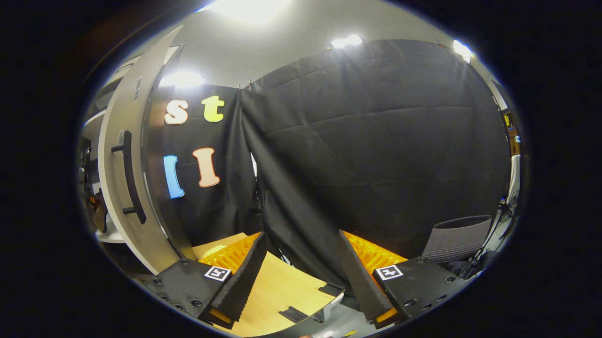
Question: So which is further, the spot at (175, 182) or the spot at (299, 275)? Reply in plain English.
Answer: Between the spot at (175, 182) and the spot at (299, 275), the one lying at greater depth is the spot at (175, 182).

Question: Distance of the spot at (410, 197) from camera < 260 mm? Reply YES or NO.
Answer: NO

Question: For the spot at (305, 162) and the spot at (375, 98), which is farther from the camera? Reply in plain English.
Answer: Between the spot at (305, 162) and the spot at (375, 98), the one lying at greater depth is the spot at (305, 162).

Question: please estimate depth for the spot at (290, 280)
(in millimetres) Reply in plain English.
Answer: The scene depth at the spot at (290, 280) is 447 mm.

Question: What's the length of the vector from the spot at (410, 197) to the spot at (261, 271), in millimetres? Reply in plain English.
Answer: Straight-line distance, the spot at (410, 197) to the spot at (261, 271): 747 mm.

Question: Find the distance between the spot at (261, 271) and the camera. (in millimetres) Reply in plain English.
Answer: The depth of the spot at (261, 271) is 509 mm.

